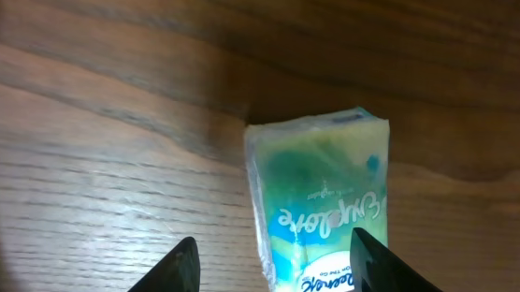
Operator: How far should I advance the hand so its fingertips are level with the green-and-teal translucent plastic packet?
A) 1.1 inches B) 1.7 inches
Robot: A
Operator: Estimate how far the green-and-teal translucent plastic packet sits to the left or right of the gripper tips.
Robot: right: 0.7 inches
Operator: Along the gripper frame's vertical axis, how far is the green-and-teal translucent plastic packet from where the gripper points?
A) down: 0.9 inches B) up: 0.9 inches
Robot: B
